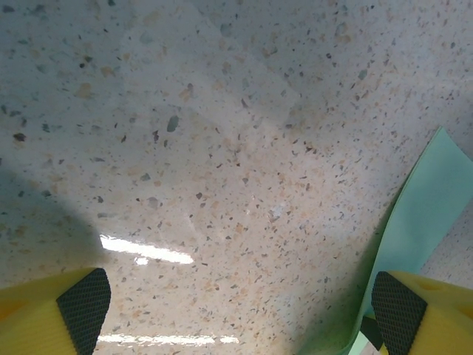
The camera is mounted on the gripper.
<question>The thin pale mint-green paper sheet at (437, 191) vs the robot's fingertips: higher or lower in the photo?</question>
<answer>higher</answer>
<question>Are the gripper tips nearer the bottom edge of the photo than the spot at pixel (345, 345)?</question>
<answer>no</answer>
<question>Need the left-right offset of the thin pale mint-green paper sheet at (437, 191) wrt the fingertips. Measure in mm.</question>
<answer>137 mm right</answer>
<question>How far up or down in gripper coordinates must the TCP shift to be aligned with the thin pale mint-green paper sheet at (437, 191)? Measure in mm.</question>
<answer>27 mm down</answer>
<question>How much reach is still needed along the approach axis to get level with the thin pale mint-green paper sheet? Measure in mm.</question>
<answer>107 mm</answer>
